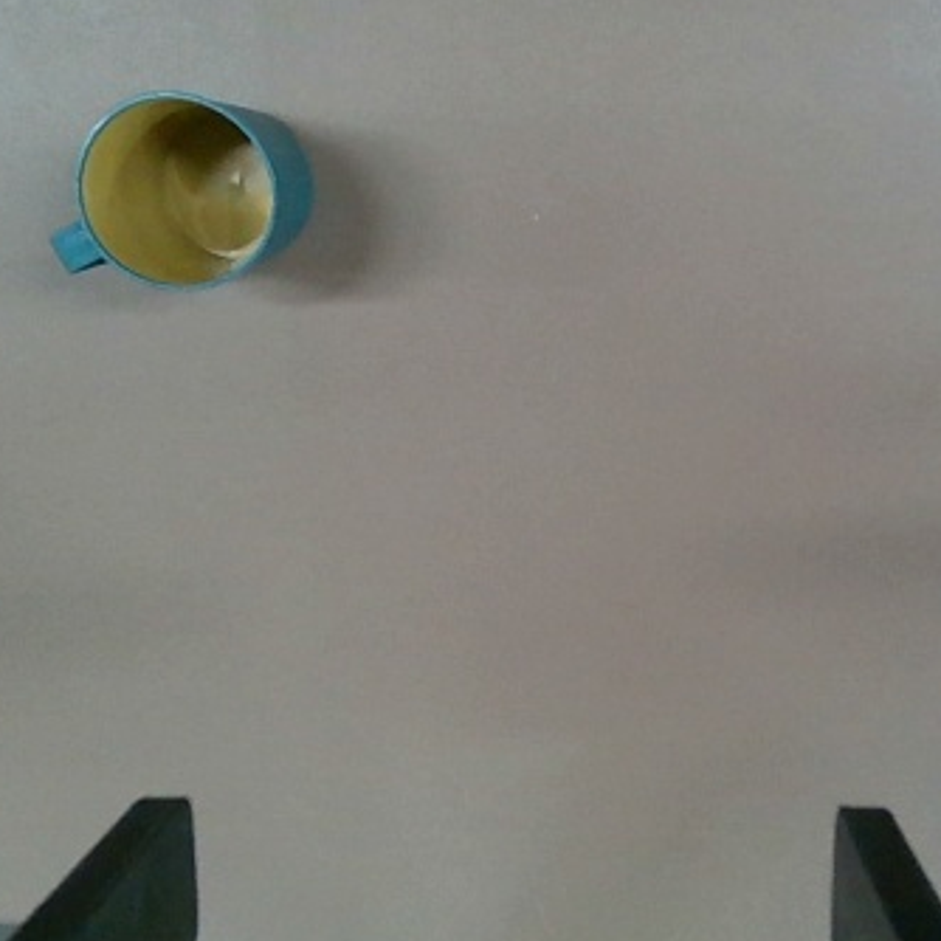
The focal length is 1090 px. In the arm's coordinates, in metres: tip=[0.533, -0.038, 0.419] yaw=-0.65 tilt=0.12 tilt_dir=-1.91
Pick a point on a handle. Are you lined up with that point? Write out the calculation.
Handle: pixel (71, 243)
Going straight down, the gripper lands at: (536, 364)
Error right in the image ≈ -0.198 m
Error up in the image ≈ 0.073 m
Image right, in the arm's axes = (cos(yaw), sin(yaw)) = (cos(-0.65), sin(-0.65)) = (0.796, -0.605)
Image up, in the arm's axes = (-sin(yaw), cos(yaw)) = (0.605, 0.796)
Move = error right · image right + error up · image up = -0.198 · (0.796, -0.605) + 0.073 · (0.605, 0.796) = (-0.113, 0.178) m
Target = tip + move = (0.533, -0.038) + (-0.113, 0.178) = (0.420, 0.140) m
Distance to move = √((-0.113)² + 0.178²) = 0.211 m
Lined up (within 0.02 m)? 0.211 ≥ 0.02, so no
